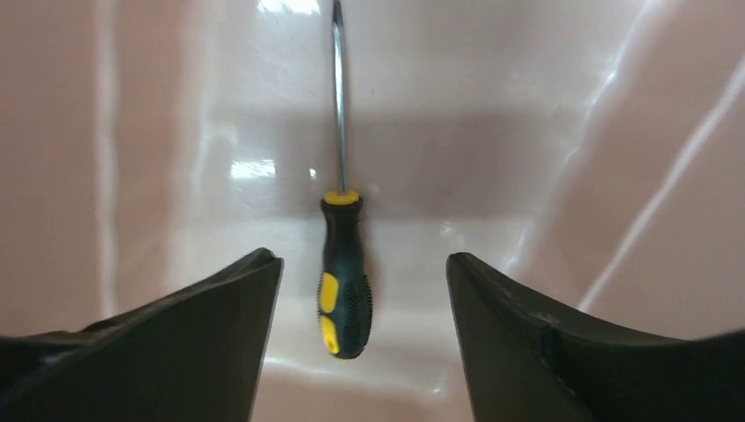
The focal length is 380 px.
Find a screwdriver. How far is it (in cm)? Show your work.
Location: (345, 291)
Edge pixels: (344, 35), (344, 359)
Span in pixels = 359 - 35 = 324 px
Real span ≈ 13.6 cm
Distance = focal length × real span / span in pixels = 380 × 13.6 / 324 = 16.0 cm
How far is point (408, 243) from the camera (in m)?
0.17
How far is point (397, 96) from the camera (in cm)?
14.3
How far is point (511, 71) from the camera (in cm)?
14.0
